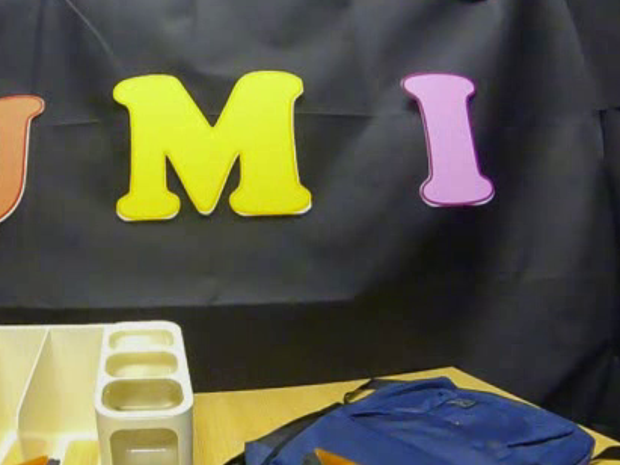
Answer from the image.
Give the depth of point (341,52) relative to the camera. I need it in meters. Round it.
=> It's roughly 0.88 m from the lens.
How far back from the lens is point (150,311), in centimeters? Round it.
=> It's about 76 cm away.
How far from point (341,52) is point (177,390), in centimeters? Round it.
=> Just about 75 cm.
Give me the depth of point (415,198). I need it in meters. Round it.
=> Roughly 0.85 m from the viewpoint.
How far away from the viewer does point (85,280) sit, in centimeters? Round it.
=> I'd estimate 74 cm.
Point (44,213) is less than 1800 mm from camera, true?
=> Yes
